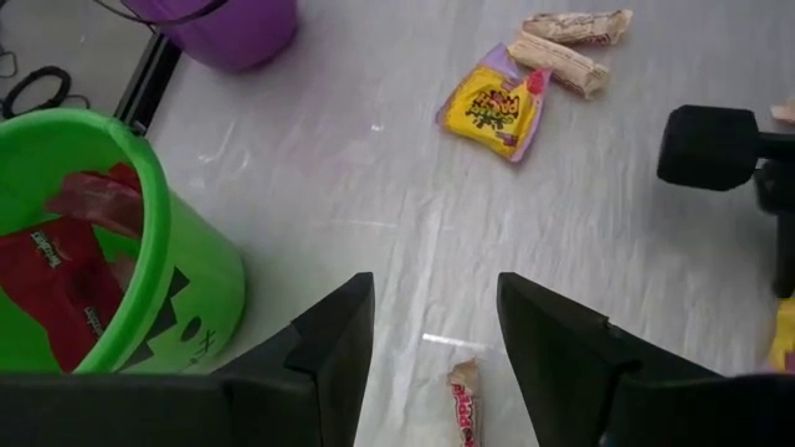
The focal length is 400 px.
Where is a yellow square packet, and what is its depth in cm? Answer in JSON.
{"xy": [490, 112], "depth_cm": 30.3}
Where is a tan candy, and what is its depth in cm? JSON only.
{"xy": [537, 54], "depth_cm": 31.1}
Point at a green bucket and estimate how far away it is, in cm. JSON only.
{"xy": [169, 329], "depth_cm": 20.9}
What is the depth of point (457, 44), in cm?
34.9
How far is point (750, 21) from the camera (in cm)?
30.2
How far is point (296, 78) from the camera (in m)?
0.37
